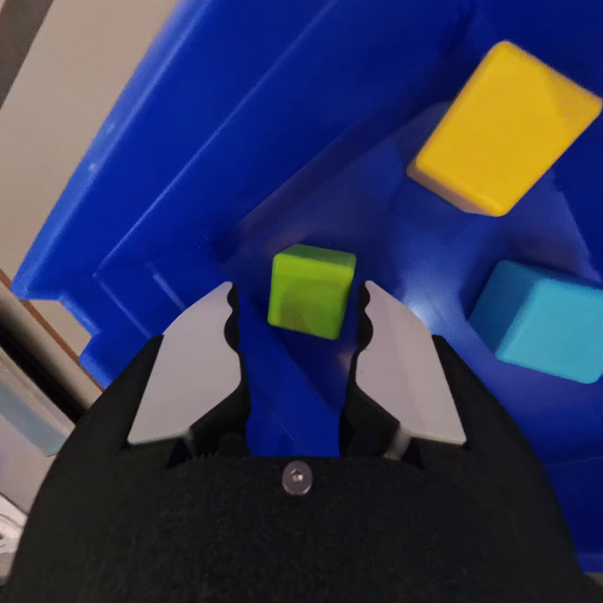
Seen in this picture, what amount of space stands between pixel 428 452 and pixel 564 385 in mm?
168

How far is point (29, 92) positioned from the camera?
0.175 meters

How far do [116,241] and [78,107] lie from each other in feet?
0.481

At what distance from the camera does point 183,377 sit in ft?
0.242

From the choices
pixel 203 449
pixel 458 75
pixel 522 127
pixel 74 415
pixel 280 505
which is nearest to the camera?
pixel 280 505

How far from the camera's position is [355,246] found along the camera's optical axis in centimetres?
15.7

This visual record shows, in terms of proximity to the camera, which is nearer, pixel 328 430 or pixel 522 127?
pixel 522 127

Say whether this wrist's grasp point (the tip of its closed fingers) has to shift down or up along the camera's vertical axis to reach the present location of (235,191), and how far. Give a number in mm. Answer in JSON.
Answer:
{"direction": "up", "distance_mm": 45}

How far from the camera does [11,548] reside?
0.553 m

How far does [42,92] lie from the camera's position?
17.3cm

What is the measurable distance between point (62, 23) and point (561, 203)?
301 millimetres

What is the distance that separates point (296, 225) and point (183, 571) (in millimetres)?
152

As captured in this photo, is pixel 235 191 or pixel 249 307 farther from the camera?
pixel 249 307

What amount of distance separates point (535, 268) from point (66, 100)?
30.6cm

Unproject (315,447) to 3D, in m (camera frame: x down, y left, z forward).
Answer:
(0.100, -0.010, 0.173)

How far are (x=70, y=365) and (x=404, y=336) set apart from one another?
36.9cm

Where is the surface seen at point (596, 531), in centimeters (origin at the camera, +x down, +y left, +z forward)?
(13.5, -17.4, 14.9)

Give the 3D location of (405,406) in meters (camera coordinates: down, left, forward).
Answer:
(0.028, -0.027, 0.066)

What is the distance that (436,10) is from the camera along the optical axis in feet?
0.295

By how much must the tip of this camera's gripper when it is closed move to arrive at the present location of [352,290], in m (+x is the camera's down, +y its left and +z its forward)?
(0.002, -0.035, 0.024)

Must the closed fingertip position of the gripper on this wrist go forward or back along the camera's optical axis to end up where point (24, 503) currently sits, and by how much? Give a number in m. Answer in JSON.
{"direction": "forward", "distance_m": 0.364}

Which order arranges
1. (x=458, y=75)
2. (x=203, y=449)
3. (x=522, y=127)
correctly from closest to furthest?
(x=203, y=449), (x=522, y=127), (x=458, y=75)

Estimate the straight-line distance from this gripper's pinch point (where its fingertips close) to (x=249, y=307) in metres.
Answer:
0.060

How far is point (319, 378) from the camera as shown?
199mm

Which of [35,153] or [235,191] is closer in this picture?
[235,191]

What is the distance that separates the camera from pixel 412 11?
83 millimetres

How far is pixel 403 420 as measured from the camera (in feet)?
0.206
